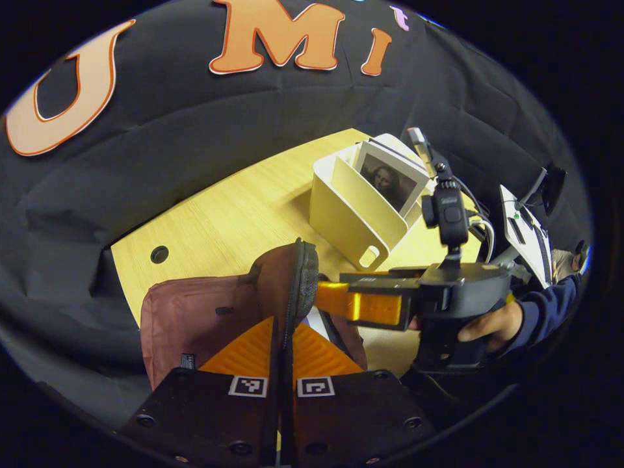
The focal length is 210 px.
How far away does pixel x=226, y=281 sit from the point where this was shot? Somewhere near 34.6 cm.
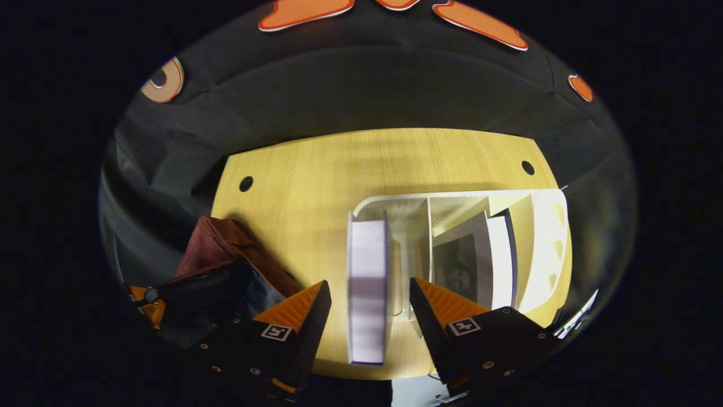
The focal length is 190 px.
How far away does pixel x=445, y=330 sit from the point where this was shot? Somewhere near 6.4 cm.
